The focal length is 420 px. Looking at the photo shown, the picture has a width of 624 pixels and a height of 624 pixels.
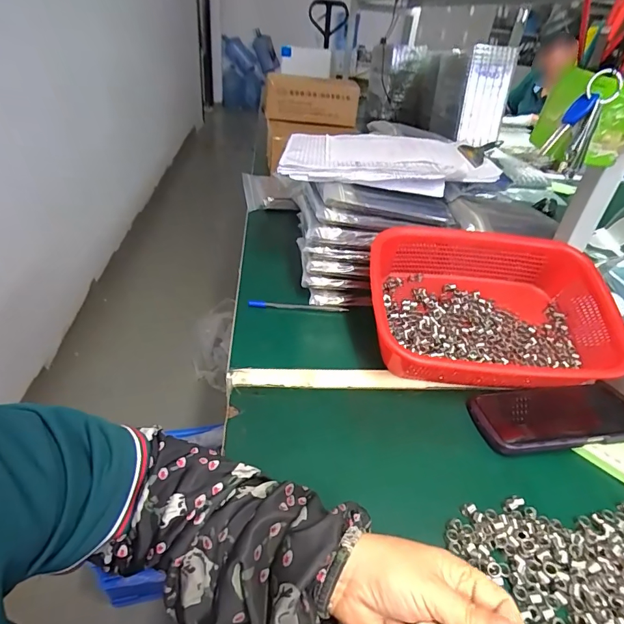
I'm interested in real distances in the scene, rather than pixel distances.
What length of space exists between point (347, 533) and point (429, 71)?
80.17 inches

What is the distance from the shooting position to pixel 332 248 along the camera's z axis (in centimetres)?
58.7

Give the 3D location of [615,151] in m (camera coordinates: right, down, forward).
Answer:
(0.333, -0.174, 0.471)

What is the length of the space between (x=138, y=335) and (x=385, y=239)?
152.3cm

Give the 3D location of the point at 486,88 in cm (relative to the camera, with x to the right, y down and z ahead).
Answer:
(63.0, -80.4, 157.0)

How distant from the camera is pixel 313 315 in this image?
62.0 centimetres

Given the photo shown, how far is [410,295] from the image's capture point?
1.825 ft

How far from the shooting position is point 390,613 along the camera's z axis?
0.238 metres

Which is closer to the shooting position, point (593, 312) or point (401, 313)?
point (401, 313)

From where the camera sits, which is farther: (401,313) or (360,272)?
(360,272)

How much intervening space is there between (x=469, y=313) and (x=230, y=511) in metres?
0.394

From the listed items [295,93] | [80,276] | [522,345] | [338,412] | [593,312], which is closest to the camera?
[338,412]

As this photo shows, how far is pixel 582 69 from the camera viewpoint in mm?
442

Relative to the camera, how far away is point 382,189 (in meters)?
0.578

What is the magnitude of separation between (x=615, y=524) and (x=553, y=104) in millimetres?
432

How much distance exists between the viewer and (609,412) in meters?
0.448

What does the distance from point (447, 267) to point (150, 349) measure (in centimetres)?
144.1

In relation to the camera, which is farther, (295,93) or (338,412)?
(295,93)

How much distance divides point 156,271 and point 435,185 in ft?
6.140

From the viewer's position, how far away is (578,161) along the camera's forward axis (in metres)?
0.453

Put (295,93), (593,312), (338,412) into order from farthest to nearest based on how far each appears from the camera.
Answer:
1. (295,93)
2. (593,312)
3. (338,412)

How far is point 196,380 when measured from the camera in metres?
1.569

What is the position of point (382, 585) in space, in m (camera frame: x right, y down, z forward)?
(0.042, 0.163, 0.240)
